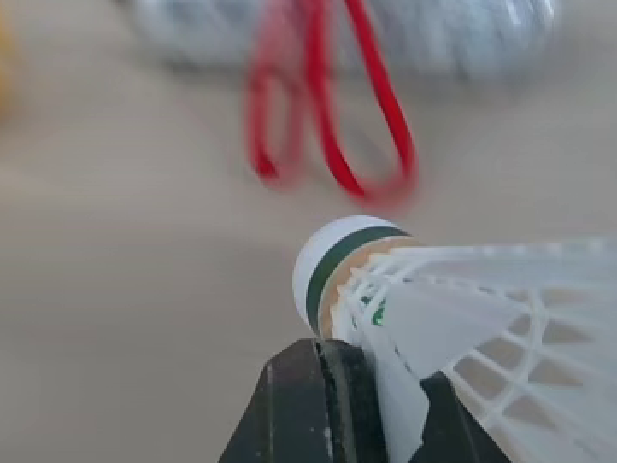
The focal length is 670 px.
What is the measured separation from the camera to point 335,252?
0.109 meters

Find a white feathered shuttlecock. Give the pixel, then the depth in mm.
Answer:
(554, 349), 113 mm

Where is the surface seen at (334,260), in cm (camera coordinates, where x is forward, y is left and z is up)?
(10.7, -0.4, -0.5)

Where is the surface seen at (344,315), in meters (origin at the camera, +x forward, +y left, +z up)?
(0.094, -0.005, -0.012)

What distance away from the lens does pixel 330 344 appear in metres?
0.080

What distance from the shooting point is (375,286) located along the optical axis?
96mm

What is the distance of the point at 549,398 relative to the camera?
4.31 inches

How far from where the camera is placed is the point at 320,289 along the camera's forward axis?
10.6 cm

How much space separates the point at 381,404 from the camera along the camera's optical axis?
71 mm

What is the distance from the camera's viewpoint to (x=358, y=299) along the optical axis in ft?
0.308

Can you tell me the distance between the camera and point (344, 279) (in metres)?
0.102
